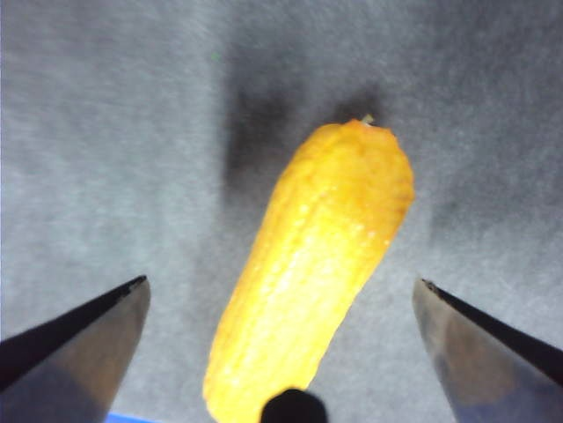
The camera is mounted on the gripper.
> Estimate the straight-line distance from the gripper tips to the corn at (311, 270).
0.5 inches
